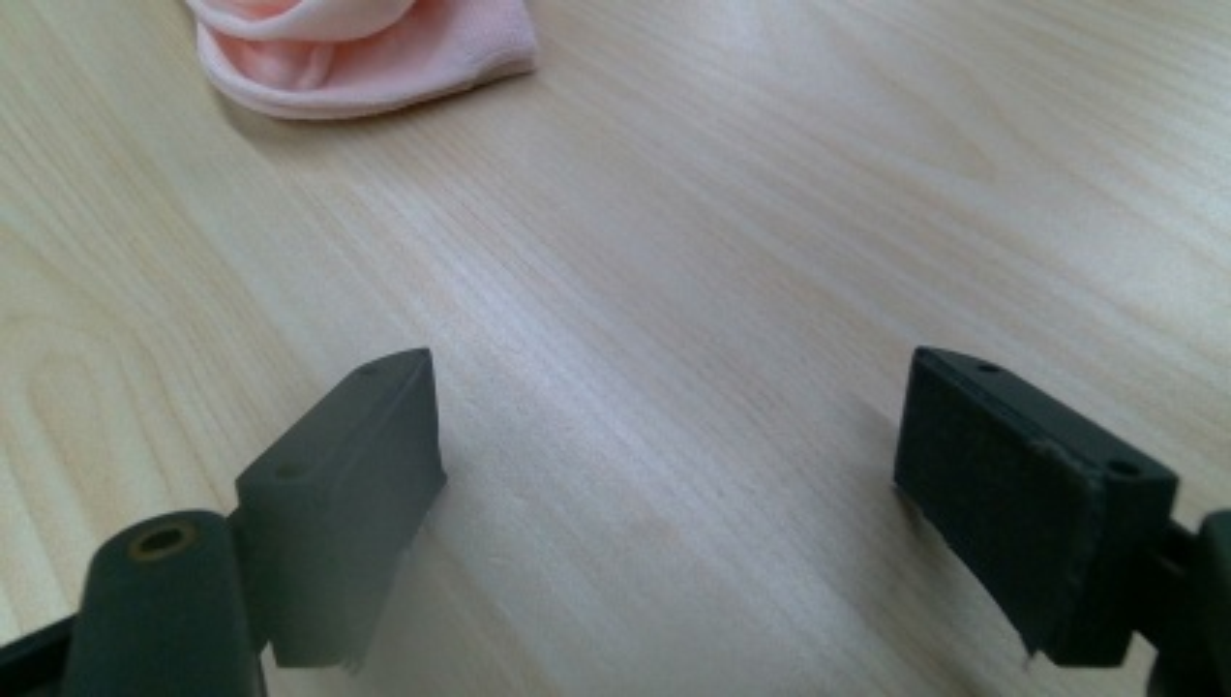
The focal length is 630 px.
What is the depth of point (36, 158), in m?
0.140
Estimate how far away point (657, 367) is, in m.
0.114
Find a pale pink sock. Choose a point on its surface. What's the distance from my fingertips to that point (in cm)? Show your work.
Where the fingertips would meet: at (664, 384), depth ≈ 11.2 cm
Pale pink sock: at (309, 59), depth ≈ 13.7 cm
Forward = object depth − fingertip depth = 13.7 − 11.2 = 2.5 cm
Right of the fingertips ≈ -7.5 cm
Down from the fingertips ≈ -6.9 cm
Distance = √(forward² + right² + down²) = √(2.5² + (-7.5)² + (-6.9)²) = 10.5 cm
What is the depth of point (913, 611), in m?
0.094
